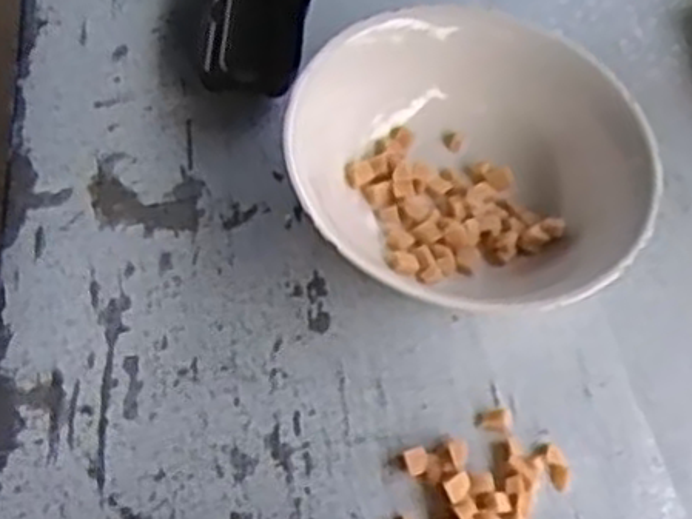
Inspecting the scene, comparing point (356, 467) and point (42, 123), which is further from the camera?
point (42, 123)

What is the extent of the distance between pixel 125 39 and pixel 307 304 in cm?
17.3

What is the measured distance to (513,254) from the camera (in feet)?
1.486

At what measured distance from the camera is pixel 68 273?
43.4 cm

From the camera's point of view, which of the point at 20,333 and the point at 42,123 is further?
the point at 42,123

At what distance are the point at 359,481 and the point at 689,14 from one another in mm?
321

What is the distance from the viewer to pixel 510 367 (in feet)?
1.447

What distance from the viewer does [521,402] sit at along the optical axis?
0.433 m

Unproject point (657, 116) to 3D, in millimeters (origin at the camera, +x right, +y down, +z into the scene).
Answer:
(157, -74, 528)

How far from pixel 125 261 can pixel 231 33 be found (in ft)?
0.559

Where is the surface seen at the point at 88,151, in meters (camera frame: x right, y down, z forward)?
(-0.122, -0.051, 0.464)

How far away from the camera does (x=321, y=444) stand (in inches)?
16.25

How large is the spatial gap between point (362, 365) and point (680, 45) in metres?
0.264

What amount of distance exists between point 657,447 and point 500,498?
75 mm

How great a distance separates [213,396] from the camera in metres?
0.419

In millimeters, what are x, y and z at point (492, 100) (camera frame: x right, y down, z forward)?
(67, -74, 469)

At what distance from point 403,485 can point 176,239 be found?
0.479 ft

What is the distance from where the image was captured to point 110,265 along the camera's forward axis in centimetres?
43.8

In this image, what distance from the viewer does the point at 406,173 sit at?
457mm

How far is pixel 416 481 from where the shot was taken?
1.336ft
